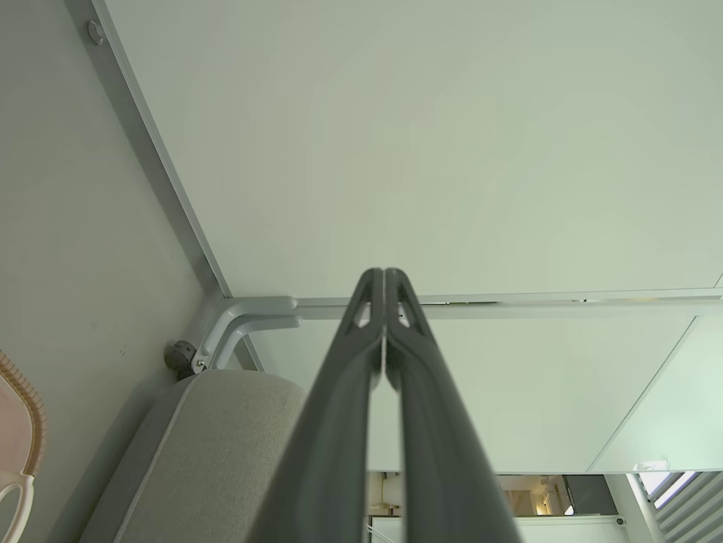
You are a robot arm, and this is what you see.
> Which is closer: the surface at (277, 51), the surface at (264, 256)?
surface at (277, 51)
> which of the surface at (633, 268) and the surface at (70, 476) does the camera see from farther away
surface at (633, 268)
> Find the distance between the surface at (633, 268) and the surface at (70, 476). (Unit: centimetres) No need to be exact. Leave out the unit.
103
